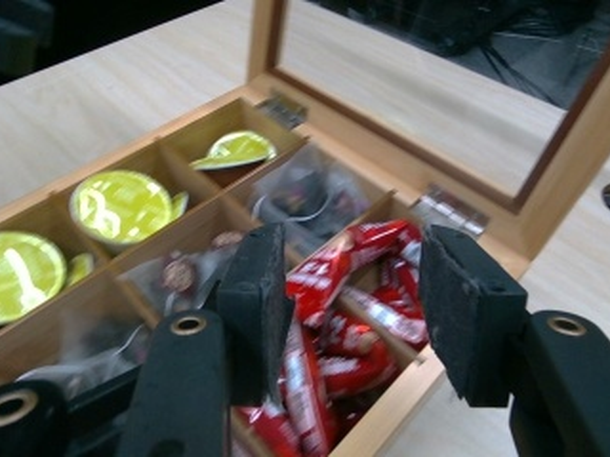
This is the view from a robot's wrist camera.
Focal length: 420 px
Question: how far away is the surface at (195, 237) from the surface at (61, 282)
Answer: 2.9 inches.

Question: Along the viewing direction, how far away is the surface at (237, 303)?
Answer: 2.8 inches.

Question: Can you tell how much farther the camera is from the surface at (414, 86) than from the surface at (264, 419)?
Answer: 10.5 inches.

Question: For this image, determine the depth of the surface at (157, 214).
Answer: 9.9 inches.

Question: Compute the norm of the vector from the surface at (368, 200) to the surface at (264, 419).
Answer: 5.3 inches.

Question: What's the 3D distance the surface at (157, 214) to the surface at (237, 303)?
Answer: 7.8 inches.

